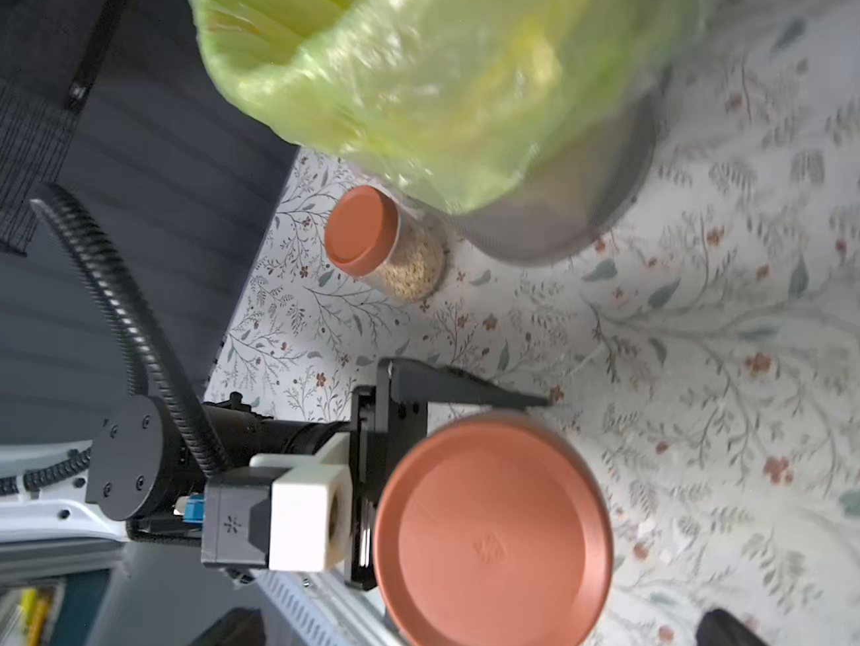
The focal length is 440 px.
Starting at the camera, which would the arm touch after the longer straight move, the terracotta lid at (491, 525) or the jar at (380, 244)?
Answer: The jar.
Dragging both straight at the camera, does the terracotta lid reach it after the jar?
Answer: No.
